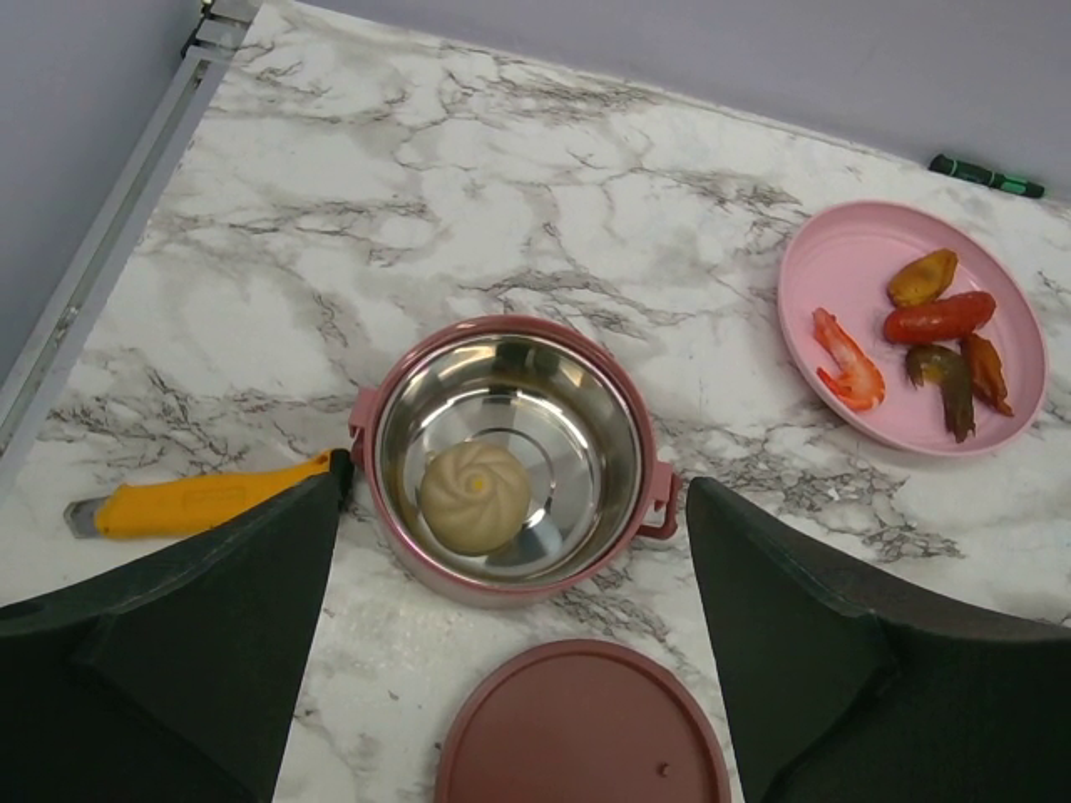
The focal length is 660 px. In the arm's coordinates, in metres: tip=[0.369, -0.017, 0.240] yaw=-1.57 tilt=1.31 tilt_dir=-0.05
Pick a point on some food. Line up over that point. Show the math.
Food: at (860, 383)
Spot straight below the gripper: (457, 619)
Error right in the image ~ 0.257 m
Error up in the image ~ 0.152 m
Image right, in the arm's axes = (cos(yaw), sin(yaw)) = (cos(-1.57), sin(-1.57)) = (0.001, -1.000)
Image up, in the arm's axes = (-sin(yaw), cos(yaw)) = (1.000, 0.001)
Move = error right * image right + error up * image up = 0.257 * (0.001, -1.000) + 0.152 * (1.000, 0.001) = (0.152, -0.257) m
Goal = tip + move = (0.369, -0.017) + (0.152, -0.257) = (0.521, -0.274) m
Distance to move = sqrt(0.152**2 + (-0.257)**2) = 0.299 m
Lined up already (within 0.02 m)? 0.299 >= 0.02, so no
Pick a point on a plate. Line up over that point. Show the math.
Plate: at (842, 260)
Spot straight below the gripper: (457, 619)
Error right in the image ~ 0.269 m
Error up in the image ~ 0.258 m
Image right, in the arm's axes = (cos(yaw), sin(yaw)) = (cos(-1.57), sin(-1.57)) = (0.001, -1.000)
Image up, in the arm's axes = (-sin(yaw), cos(yaw)) = (1.000, 0.001)
Move = error right * image right + error up * image up = 0.269 * (0.001, -1.000) + 0.258 * (1.000, 0.001) = (0.258, -0.269) m
Goal = tip + move = (0.369, -0.017) + (0.258, -0.269) = (0.627, -0.286) m
Distance to move = sqrt(0.258**2 + (-0.269)**2) = 0.373 m
Lined up already (within 0.02 m)? 0.373 >= 0.02, so no
